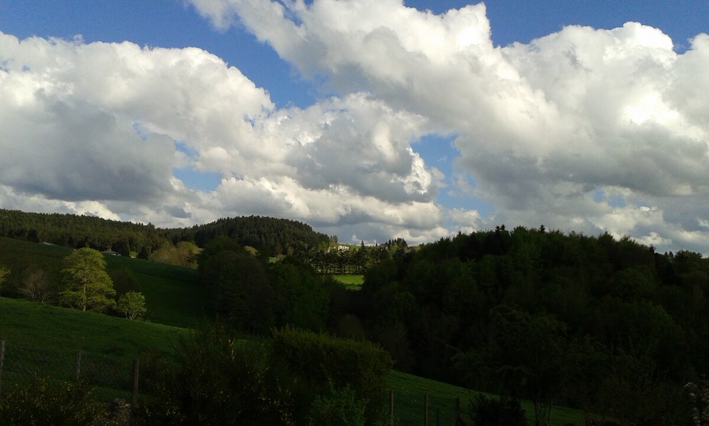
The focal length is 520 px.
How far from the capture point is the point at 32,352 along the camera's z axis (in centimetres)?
1631

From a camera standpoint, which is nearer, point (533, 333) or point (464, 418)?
point (533, 333)

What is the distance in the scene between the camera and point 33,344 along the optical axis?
2661 cm

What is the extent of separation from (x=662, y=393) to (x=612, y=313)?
5178cm

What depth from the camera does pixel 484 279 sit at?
254 feet

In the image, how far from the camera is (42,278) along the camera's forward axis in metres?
67.8

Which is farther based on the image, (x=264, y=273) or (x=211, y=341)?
(x=264, y=273)

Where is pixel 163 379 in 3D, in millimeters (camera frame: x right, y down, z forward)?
(-3123, 2717, 8523)

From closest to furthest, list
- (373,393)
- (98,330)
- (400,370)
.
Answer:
1. (373,393)
2. (98,330)
3. (400,370)

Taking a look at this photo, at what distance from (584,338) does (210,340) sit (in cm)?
1398

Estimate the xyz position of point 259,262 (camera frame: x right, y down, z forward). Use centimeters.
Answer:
(-1416, 736, 7788)

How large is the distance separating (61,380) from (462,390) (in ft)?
125

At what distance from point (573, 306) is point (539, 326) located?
5428 cm

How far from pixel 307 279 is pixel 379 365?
65468 mm

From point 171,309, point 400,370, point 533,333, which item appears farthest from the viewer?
point 171,309

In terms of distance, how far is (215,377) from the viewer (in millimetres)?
8469

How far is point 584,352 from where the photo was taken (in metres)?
16.8

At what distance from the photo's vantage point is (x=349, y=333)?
58500 millimetres

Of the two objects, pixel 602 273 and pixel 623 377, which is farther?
pixel 602 273

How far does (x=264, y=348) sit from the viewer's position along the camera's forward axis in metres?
10.6

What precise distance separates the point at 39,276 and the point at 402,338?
47579 millimetres

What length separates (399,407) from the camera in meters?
22.7

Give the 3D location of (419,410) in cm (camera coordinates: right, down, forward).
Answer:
(300, 908, 2397)
